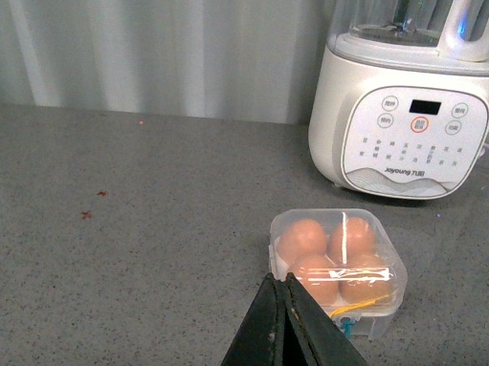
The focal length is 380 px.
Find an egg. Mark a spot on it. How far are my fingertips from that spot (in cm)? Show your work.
Where the fingertips would meet: at (273, 287), depth ≈ 10.2 cm
Egg: at (304, 237), depth ≈ 32.3 cm
Forward = object depth - fingertip depth = 32.3 - 10.2 = 22.1 cm
Right of the fingertips ≈ 4.6 cm
Down from the fingertips ≈ 0.4 cm
Distance = √(forward² + right² + down²) = √(22.1² + 4.6² + 0.4²) = 22.6 cm
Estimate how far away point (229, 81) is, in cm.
67.9
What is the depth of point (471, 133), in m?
0.41
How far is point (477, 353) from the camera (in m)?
0.30
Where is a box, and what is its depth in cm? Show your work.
Position in the image: (339, 251)
Edges: (283, 213), (399, 305)
Span in the image = √((399 - 283)² + (305 - 213)²) = 148 px
Real span ≈ 11.9 cm
Distance = focal length × real span / span in the image = 380 × 11.9 / 148 = 30.6 cm
